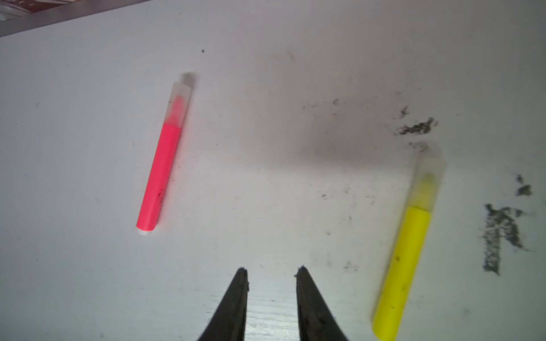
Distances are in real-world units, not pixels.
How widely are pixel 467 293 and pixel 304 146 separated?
0.16 meters

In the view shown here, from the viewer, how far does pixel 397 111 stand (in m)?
0.15

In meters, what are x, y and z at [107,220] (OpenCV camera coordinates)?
(-0.170, 0.050, 0.198)

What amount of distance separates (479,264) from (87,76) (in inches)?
15.32

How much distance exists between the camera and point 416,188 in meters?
0.15

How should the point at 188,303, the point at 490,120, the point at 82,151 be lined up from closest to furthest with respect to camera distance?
the point at 490,120
the point at 188,303
the point at 82,151

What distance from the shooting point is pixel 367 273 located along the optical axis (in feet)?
0.50

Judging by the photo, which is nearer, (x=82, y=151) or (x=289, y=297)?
(x=289, y=297)

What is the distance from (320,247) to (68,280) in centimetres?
26.9

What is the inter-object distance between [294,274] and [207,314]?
9.0 centimetres

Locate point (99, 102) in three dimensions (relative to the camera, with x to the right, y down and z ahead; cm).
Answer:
(-18.2, -6.5, 20.1)

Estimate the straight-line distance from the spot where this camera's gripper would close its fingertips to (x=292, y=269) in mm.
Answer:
77

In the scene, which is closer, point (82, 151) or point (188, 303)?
point (188, 303)

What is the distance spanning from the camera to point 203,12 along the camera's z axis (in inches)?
7.14

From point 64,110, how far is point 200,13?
0.18 m

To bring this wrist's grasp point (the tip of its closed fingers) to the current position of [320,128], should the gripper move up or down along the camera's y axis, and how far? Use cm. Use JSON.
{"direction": "up", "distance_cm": 8.2}

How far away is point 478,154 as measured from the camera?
0.14m

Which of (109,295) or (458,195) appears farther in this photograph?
(109,295)

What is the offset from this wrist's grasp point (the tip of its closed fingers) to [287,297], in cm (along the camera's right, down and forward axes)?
(1.3, 5.3, 6.9)

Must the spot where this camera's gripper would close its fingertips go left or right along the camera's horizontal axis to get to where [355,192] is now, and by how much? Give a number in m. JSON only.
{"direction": "right", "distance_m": 0.068}

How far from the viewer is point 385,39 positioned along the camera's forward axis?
153 mm

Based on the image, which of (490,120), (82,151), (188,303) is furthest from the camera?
(82,151)

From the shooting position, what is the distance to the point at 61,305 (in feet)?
0.68

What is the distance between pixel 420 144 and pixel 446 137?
19 millimetres

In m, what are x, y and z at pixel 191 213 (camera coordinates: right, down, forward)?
(-0.076, 0.039, 0.181)

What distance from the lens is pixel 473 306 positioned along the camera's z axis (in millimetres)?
140

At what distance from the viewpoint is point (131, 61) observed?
0.20 meters
